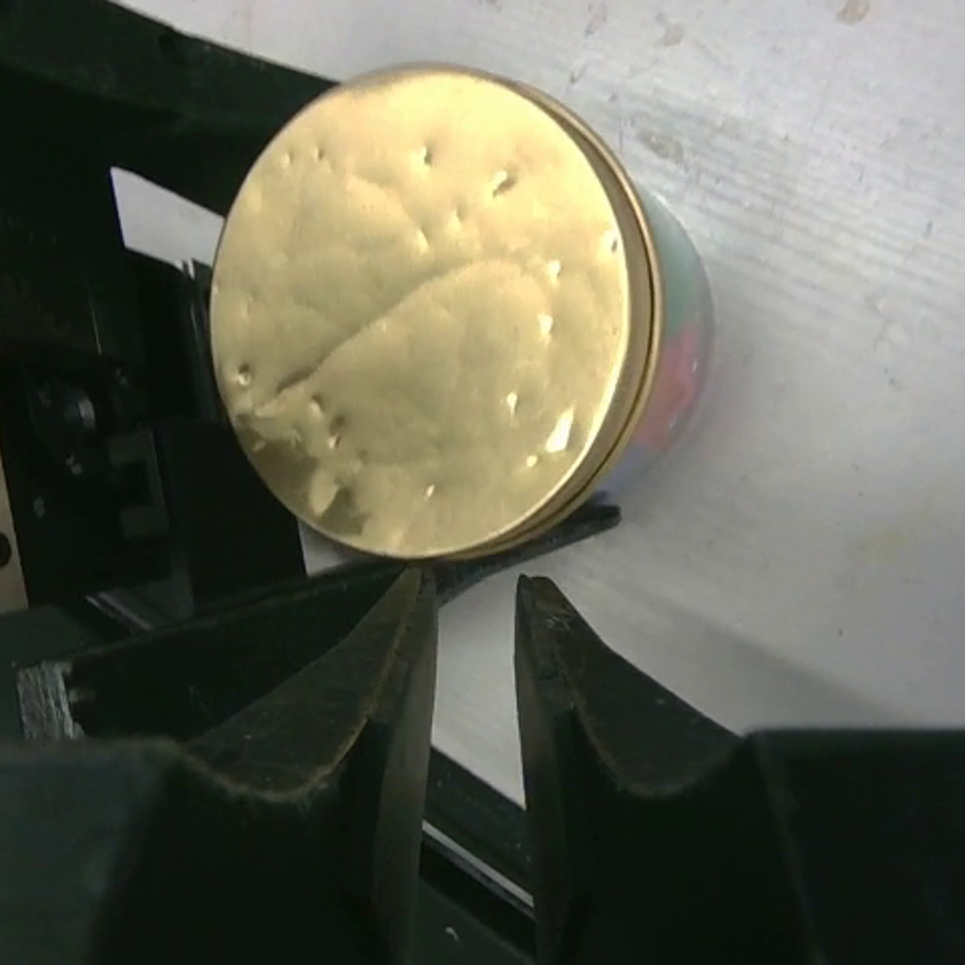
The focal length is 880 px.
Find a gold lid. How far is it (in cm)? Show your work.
Location: (435, 272)
Endpoints: (435, 67), (435, 555)
Size in pixels = 555 - 67 = 488 px
Real size ≈ 7.9 cm
Depth = focal length · real size / size in pixels = 880 · 7.9 / 488 = 14.2 cm
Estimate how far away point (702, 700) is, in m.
0.20
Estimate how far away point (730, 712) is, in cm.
19.6
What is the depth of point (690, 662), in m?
0.20
